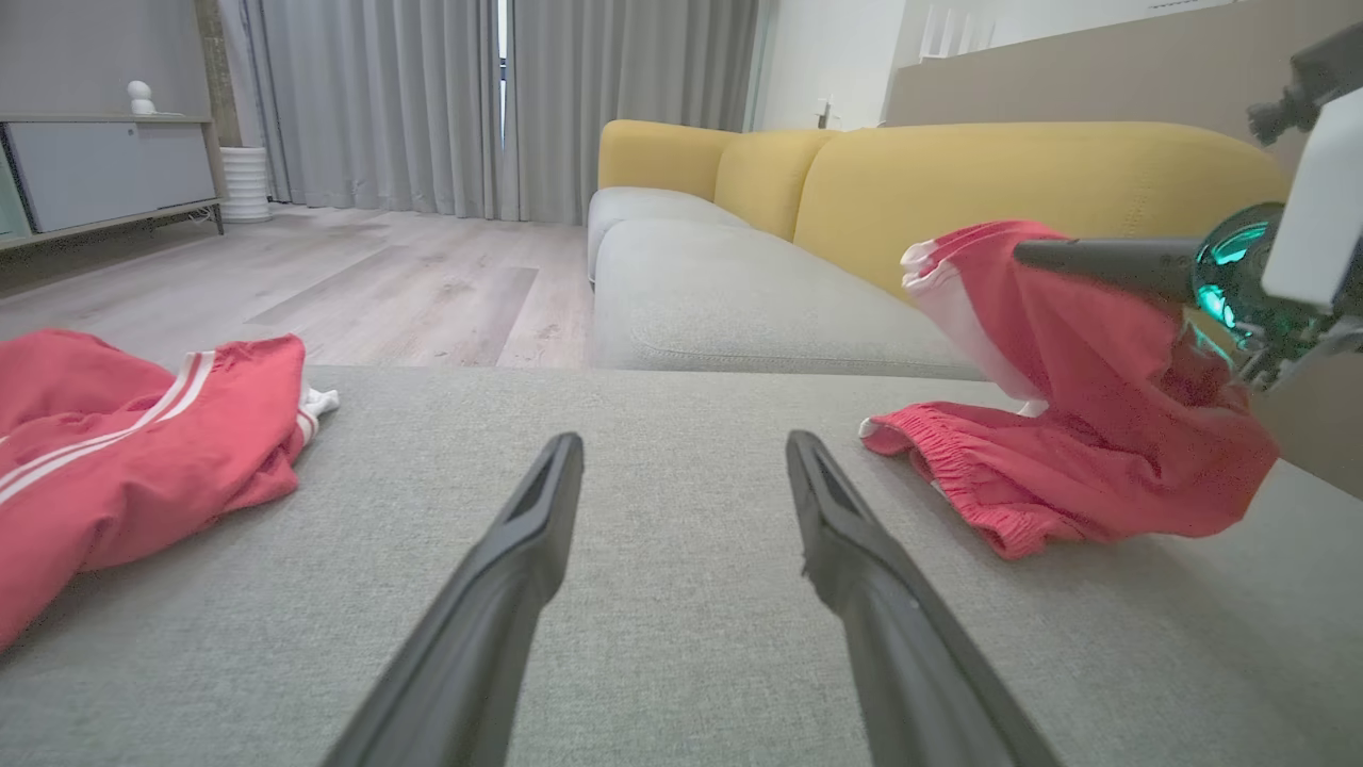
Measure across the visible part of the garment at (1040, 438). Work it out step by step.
Actual size ≈ 13.5 cm
Endpoints: (982, 534), (1129, 295)
Size in pixels = √((1129 - 982)² + (534 - 295)²) = 281 px
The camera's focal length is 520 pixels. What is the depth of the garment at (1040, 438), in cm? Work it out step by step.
Depth = focal length · actual size / size in pixels = 520 · 13.5 / 281 = 25.0 cm
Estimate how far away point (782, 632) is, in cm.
21.7
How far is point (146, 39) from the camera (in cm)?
216.1
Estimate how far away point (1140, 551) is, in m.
0.289
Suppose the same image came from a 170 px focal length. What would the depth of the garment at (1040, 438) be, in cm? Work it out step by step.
Depth = focal length · actual size / size in pixels = 170 · 13.5 / 281 = 8.2 cm
